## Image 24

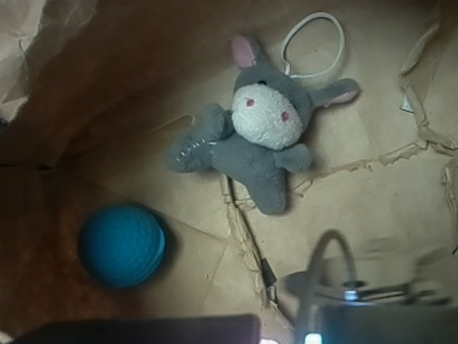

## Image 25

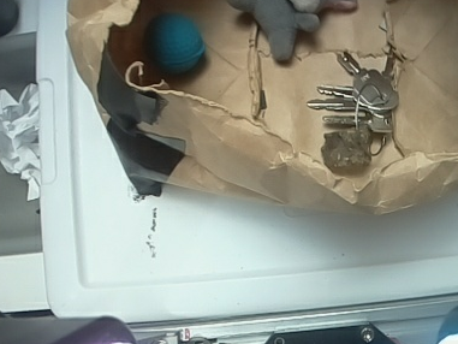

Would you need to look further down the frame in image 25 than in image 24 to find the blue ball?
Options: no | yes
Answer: no
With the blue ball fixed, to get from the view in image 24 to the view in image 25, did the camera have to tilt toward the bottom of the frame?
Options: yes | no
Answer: yes
